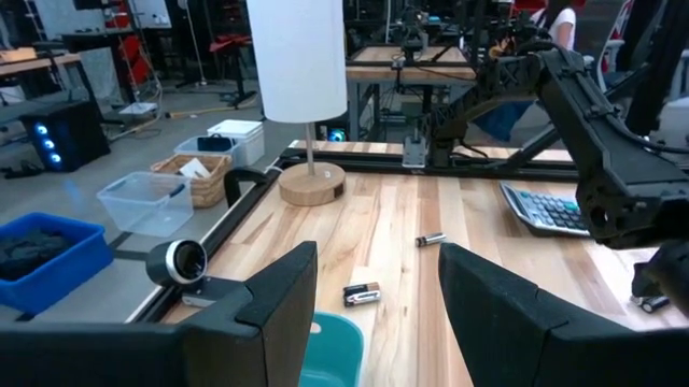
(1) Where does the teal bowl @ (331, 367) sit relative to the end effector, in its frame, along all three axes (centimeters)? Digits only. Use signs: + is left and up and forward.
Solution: 3, -23, 18
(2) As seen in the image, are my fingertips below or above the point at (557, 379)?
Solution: above
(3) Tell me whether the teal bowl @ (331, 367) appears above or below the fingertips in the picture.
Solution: below
